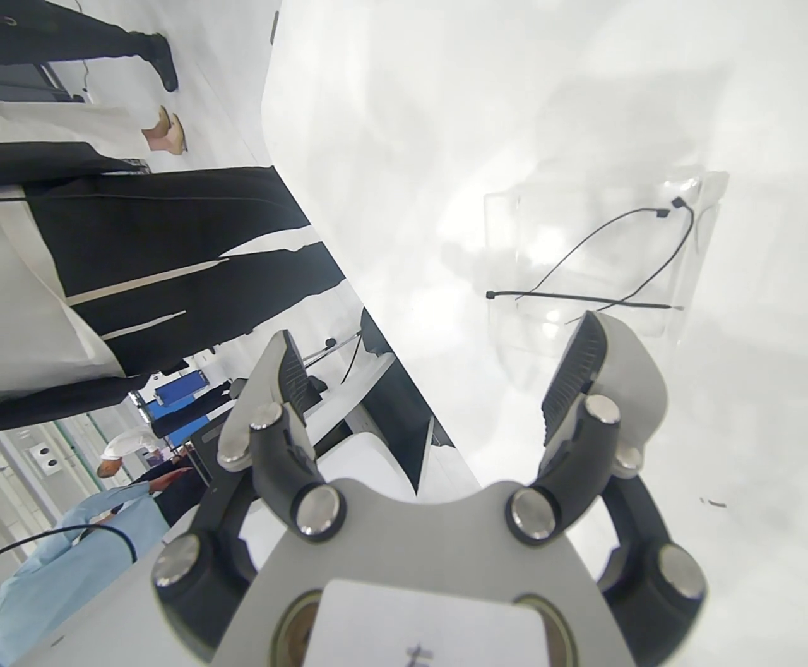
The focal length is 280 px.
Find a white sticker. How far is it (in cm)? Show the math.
Pixel: (366, 624)
Edge pixels: (315, 623), (542, 623)
Size in the image = 542 − 315 = 227 px
Real size ≈ 3.7 cm
Depth = focal length × real size / size in the image = 280 × 3.7 / 227 = 4.6 cm
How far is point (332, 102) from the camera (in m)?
0.229
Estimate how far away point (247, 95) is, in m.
1.355
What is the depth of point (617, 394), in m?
0.075
